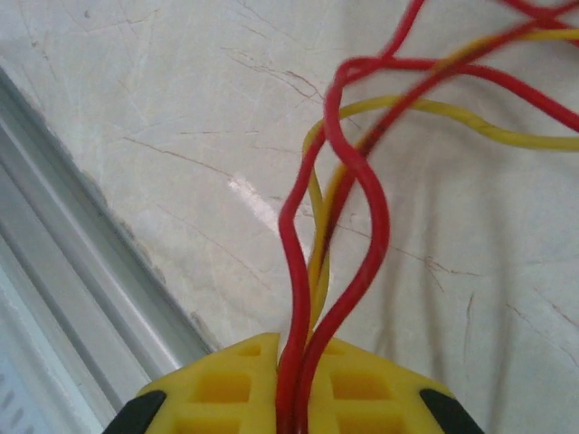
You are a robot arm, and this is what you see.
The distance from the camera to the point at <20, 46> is 17.3 cm.
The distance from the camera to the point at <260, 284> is 12.4 cm.
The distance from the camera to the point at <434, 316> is 10.1 cm.
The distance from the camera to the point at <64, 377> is 16.9 cm.
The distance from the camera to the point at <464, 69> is 9.5 cm.
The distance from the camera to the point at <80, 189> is 16.0 cm.
